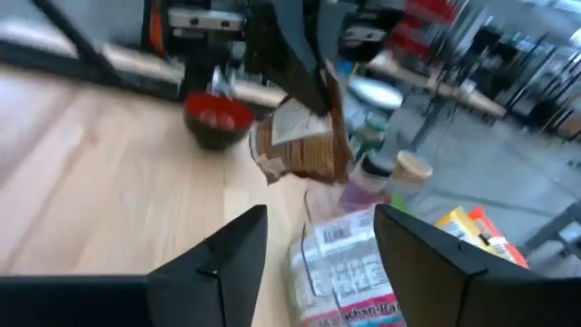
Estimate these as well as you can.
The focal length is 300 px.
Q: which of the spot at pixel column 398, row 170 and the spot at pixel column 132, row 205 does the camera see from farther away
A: spot at pixel column 398, row 170
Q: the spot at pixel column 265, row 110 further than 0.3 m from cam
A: yes
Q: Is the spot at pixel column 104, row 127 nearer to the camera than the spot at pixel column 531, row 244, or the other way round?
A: spot at pixel column 104, row 127
